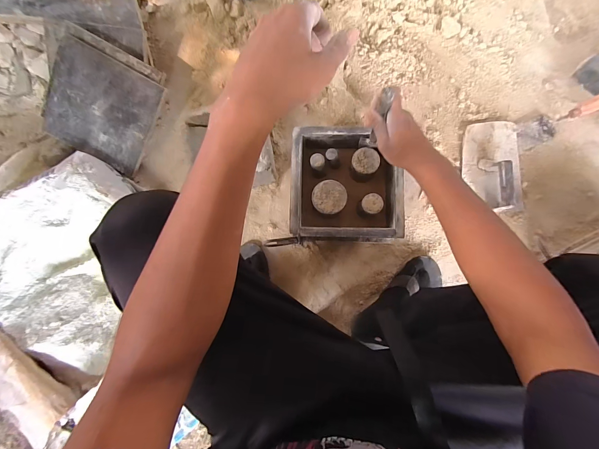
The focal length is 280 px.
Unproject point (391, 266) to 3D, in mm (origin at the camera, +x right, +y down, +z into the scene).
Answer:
(229, 105, 690)

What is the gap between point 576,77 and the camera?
0.695 metres

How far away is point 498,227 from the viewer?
330 millimetres

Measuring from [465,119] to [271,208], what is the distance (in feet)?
1.782

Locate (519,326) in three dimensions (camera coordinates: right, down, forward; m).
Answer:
(0.217, 0.101, 0.274)

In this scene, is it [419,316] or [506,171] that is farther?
[506,171]

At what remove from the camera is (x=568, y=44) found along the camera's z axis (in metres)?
0.738

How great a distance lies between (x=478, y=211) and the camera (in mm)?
348

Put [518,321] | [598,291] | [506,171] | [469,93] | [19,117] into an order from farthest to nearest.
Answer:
[19,117] → [469,93] → [506,171] → [598,291] → [518,321]

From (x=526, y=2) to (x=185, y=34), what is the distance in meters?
0.937

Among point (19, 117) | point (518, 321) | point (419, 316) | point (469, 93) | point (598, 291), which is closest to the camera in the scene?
point (518, 321)

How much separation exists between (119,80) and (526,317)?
2.963 feet

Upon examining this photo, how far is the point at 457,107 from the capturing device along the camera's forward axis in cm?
71.1

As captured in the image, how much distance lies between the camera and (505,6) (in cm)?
73.4

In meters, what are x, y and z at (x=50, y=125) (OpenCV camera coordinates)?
(-0.635, -0.252, 0.706)

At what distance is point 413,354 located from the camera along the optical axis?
0.326 metres

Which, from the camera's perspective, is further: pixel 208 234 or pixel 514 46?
pixel 514 46

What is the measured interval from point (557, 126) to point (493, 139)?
168mm

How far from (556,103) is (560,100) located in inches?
0.41

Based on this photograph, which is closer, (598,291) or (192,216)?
(192,216)

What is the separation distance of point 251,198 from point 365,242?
12.36 inches

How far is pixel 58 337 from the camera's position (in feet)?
2.134

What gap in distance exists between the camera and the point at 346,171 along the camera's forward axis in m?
0.673
